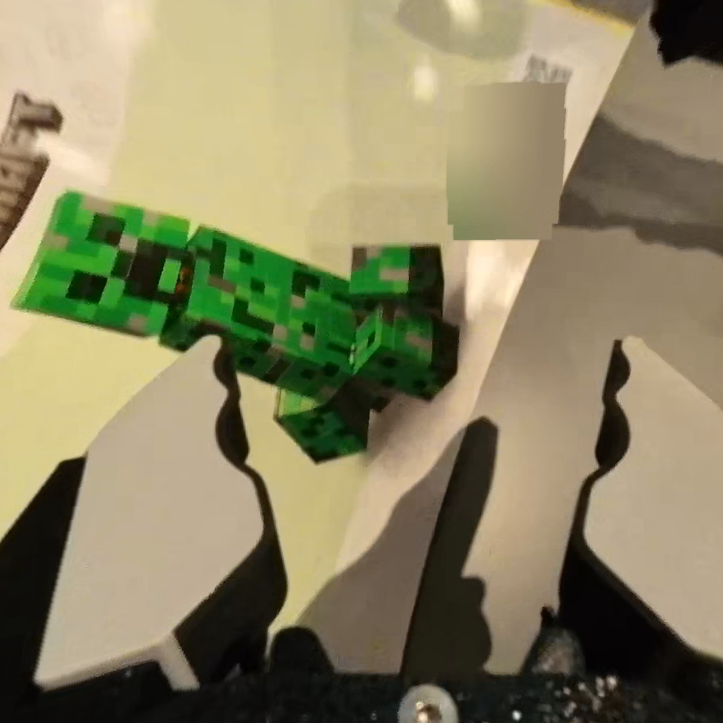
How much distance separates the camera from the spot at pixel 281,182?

170 millimetres.

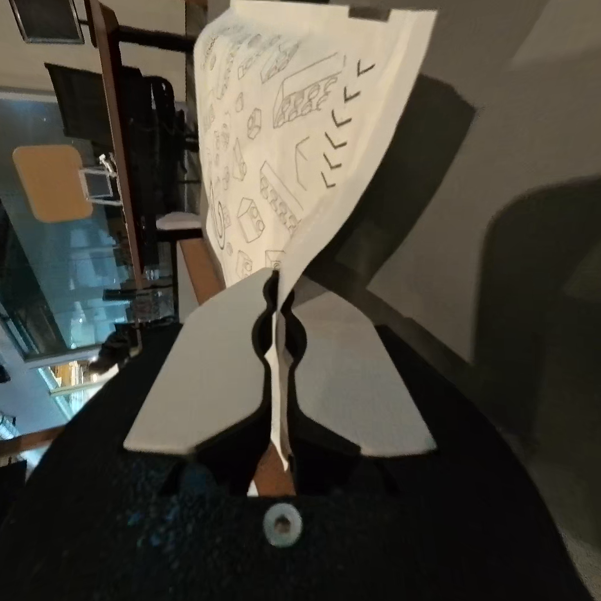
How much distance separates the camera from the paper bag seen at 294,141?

116 millimetres.

